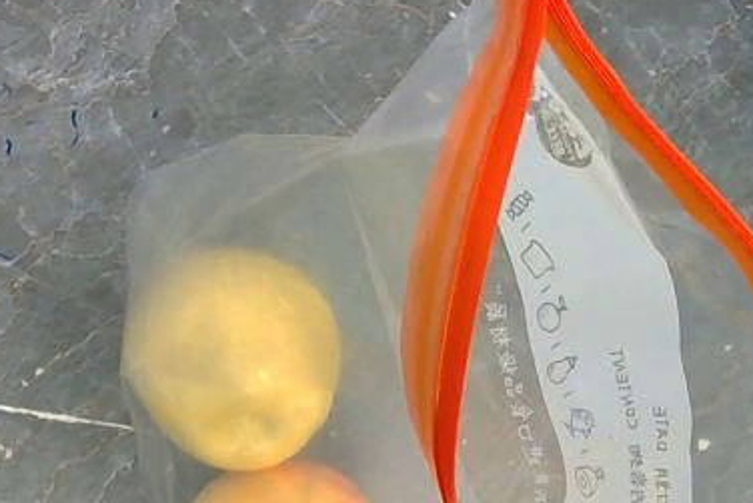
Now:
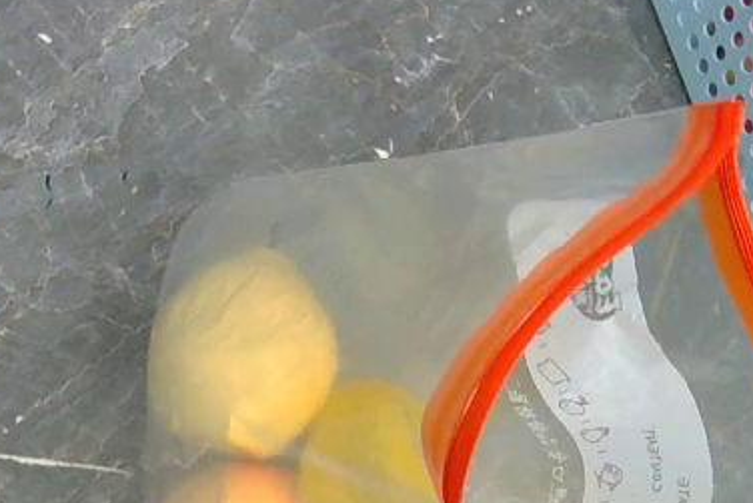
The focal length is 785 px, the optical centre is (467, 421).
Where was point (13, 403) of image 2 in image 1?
[32, 355]
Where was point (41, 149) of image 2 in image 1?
[66, 81]
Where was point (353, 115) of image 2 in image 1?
[402, 53]
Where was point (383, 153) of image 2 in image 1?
[434, 96]
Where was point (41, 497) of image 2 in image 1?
[60, 455]
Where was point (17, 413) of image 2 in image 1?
[37, 366]
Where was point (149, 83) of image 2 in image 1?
[183, 12]
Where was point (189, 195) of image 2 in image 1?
[223, 136]
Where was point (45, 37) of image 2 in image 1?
out of view
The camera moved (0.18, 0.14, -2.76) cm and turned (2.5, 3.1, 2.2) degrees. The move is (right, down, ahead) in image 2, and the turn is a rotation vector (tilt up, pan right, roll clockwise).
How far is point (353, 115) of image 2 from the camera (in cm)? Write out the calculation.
Match in image 1: (402, 53)
Lens distortion: small
With the camera's turn undone = (402, 53) rotated by (-2.5, -3.1, -2.2) degrees = (347, 95)
Shift in y = 95 - 115 = -20 px
Pixels from centre = 95 - 421 = -326 px
Depth = (focal length * move down - pixels from centre * move ahead) / shift = (785 * 0.14 - (-326) * (-2.76)) / (-20) = (109.9 - 899.76) / (-20) = -789.86 / (-20) = 39.5 cm
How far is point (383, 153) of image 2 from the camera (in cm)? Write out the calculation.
Match in image 1: (434, 96)
Lens distortion: small
With the camera's turn undone = (434, 96) rotated by (-2.5, -3.1, -2.2) degrees = (381, 136)
Shift in y = 136 - 153 = -17 px
Pixels from centre = 136 - 421 = -285 px
Depth = (focal length * move down - pixels from centre * move ahead) / shift = (785 * 0.14 - (-285) * (-2.76)) / (-17) = (109.9 - 786.6) / (-17) = -676.7 / (-17) = 39.8 cm
